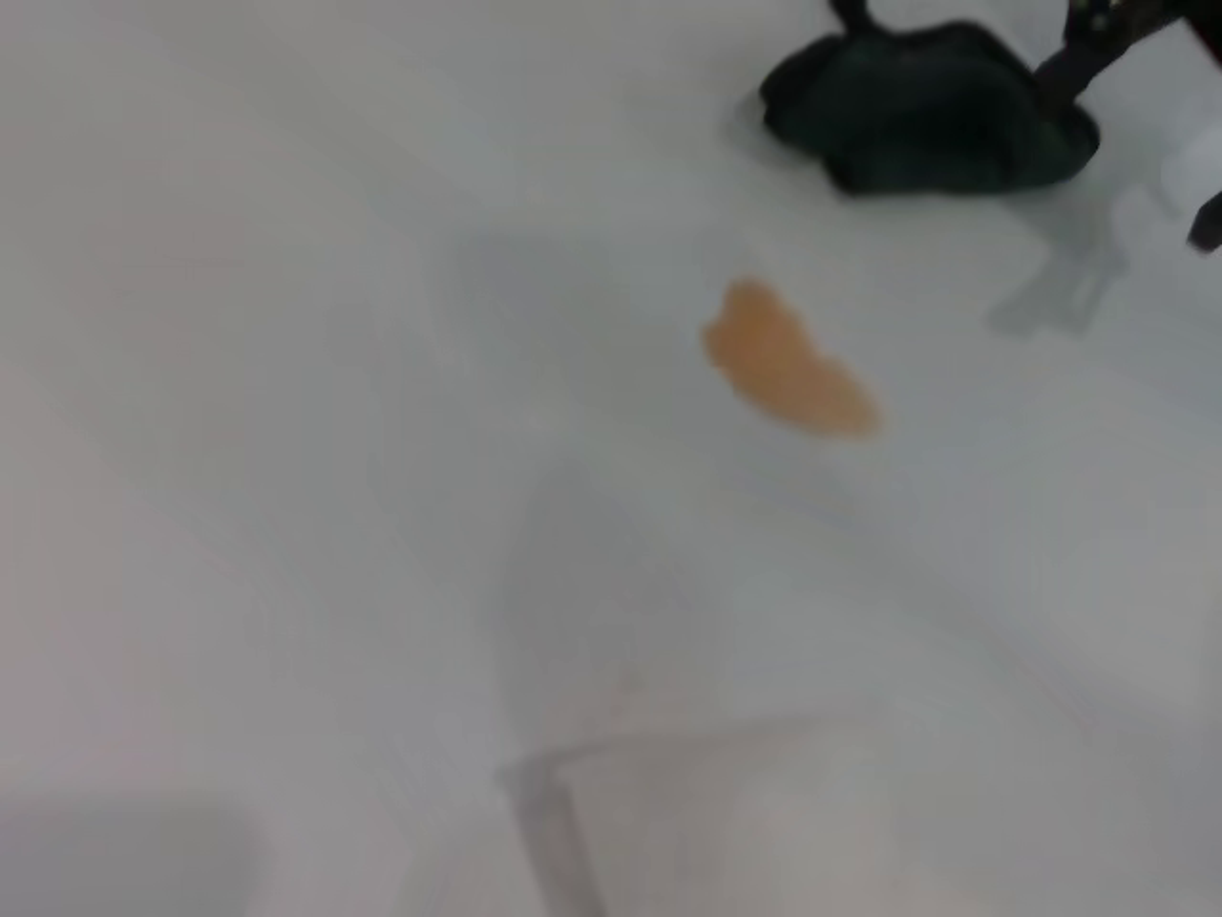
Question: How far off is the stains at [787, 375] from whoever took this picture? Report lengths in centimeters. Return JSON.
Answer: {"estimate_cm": 37.1}

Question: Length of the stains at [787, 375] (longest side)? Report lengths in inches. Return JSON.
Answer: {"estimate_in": 2.3}

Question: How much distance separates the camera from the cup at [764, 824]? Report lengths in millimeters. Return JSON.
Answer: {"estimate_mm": 299}

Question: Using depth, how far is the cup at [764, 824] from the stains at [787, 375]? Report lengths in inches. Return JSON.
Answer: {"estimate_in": 5.6}

